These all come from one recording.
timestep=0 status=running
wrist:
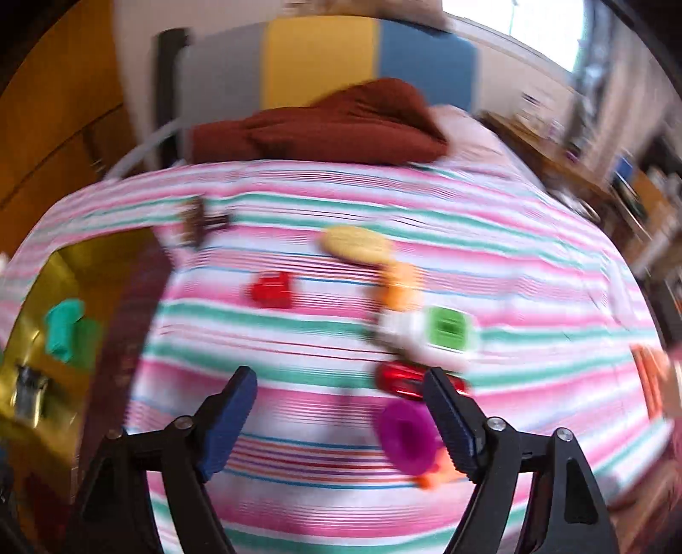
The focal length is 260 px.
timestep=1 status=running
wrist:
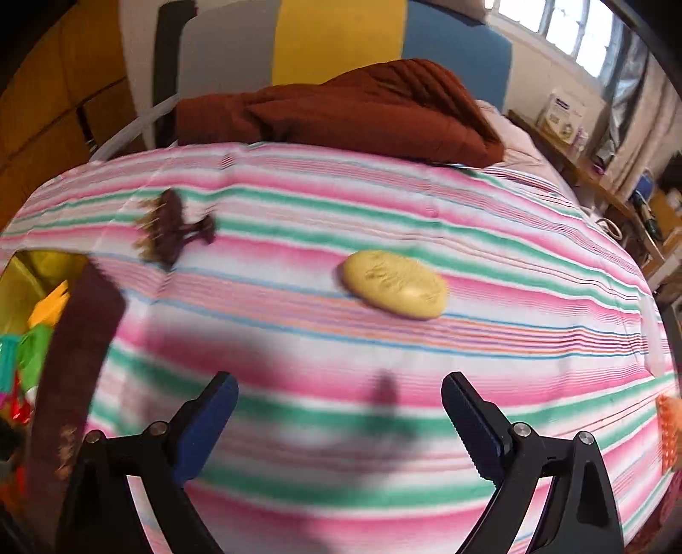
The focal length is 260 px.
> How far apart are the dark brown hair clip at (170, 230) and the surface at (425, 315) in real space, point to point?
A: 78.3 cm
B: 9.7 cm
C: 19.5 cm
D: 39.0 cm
C
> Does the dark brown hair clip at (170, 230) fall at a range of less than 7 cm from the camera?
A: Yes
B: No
B
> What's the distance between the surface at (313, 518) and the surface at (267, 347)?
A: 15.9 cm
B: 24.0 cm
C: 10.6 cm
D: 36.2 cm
C
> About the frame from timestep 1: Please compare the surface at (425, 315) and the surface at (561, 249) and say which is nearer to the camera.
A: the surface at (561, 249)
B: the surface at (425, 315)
B
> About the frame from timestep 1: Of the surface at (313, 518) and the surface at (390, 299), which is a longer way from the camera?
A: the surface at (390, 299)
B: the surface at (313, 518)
A
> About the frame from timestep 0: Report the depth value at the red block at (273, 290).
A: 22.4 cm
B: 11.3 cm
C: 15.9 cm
A
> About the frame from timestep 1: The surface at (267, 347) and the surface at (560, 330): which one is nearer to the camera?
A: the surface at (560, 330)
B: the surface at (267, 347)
B
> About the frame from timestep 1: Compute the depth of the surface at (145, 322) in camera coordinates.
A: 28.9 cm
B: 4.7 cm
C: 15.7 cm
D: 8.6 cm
C
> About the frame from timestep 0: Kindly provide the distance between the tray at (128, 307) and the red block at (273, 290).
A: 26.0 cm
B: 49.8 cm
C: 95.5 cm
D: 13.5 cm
D
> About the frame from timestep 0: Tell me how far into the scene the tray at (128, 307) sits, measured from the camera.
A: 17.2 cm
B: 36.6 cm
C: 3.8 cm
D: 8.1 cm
A
